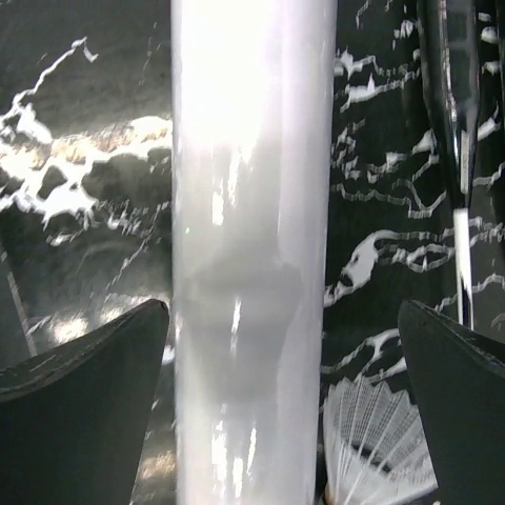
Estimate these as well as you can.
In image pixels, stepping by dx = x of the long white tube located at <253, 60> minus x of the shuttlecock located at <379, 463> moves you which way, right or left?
left
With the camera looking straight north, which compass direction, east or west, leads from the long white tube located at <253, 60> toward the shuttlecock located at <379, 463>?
east
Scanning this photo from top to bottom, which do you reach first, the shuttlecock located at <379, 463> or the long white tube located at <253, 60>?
the long white tube
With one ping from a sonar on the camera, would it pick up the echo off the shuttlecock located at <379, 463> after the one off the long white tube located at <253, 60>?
yes
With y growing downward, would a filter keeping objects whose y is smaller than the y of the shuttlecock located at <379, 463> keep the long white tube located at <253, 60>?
yes
